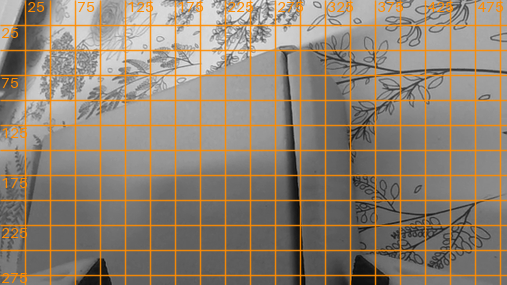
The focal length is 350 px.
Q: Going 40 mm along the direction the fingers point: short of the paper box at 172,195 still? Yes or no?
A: No.
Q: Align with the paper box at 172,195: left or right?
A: Left.
